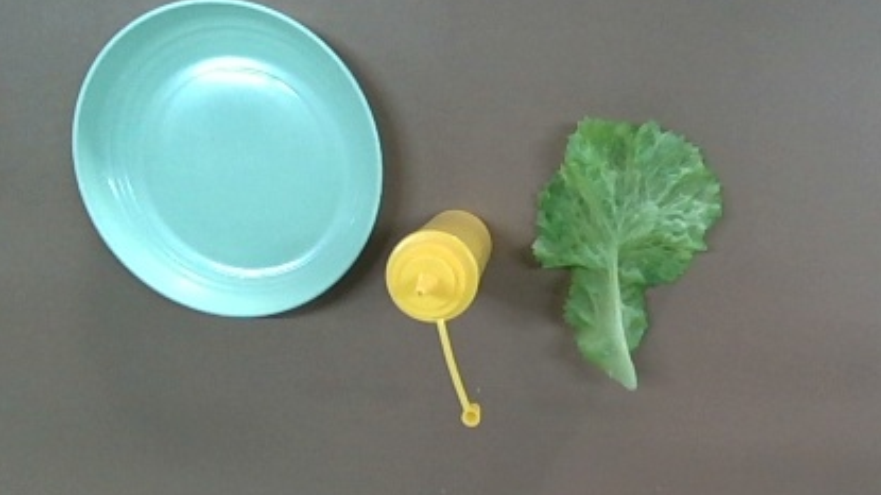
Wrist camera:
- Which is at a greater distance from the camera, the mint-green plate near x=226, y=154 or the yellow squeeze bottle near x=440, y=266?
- the mint-green plate
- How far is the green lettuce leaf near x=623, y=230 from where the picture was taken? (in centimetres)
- approx. 53.5 centimetres
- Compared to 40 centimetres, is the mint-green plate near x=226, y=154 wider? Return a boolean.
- false
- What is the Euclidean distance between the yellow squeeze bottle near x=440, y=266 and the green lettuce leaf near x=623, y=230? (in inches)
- approx. 6.4 inches
